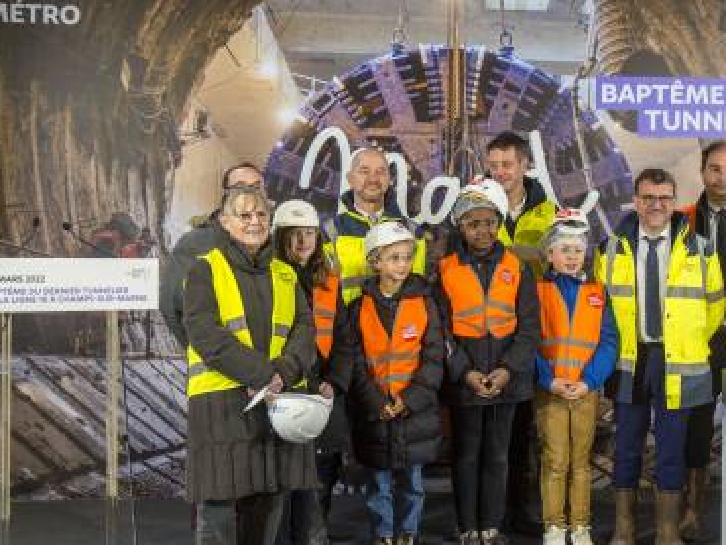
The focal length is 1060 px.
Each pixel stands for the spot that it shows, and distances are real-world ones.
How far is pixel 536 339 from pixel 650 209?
29.4 inches

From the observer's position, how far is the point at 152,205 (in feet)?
18.1

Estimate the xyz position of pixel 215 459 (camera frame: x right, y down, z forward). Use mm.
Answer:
(-443, 564, 3257)

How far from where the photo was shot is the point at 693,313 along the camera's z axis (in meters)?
4.16

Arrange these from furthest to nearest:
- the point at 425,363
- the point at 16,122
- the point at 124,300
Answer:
the point at 16,122 > the point at 425,363 > the point at 124,300

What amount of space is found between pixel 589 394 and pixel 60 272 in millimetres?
2087

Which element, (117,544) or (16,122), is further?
(16,122)

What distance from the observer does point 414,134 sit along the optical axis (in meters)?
5.55

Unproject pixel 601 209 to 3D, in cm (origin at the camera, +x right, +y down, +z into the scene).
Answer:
(125, -33, 552)

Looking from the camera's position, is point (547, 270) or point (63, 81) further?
point (63, 81)

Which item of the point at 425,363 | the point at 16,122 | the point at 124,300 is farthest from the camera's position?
the point at 16,122

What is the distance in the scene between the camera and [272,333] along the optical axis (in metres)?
3.37

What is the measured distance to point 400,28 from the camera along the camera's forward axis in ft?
18.4

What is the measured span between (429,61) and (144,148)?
1.54m

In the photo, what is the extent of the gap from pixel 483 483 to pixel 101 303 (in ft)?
5.40

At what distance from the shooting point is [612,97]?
5559mm

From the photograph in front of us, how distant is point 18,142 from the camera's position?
18.0ft

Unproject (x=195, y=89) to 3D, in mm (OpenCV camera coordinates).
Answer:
(-858, -944, 5583)

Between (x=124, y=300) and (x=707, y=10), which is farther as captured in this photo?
(x=707, y=10)

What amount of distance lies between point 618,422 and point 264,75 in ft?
8.54

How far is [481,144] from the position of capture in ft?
18.2

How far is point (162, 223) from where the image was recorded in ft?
18.1

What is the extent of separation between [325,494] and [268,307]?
1245 mm
